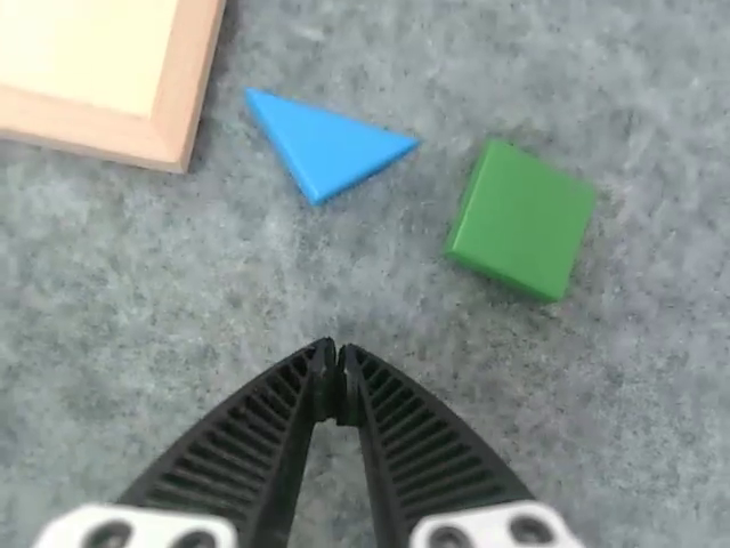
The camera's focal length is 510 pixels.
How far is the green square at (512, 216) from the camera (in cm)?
14.8
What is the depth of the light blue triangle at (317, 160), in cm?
14.2
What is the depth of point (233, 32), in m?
0.144
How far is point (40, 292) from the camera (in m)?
0.127
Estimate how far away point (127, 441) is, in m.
0.127
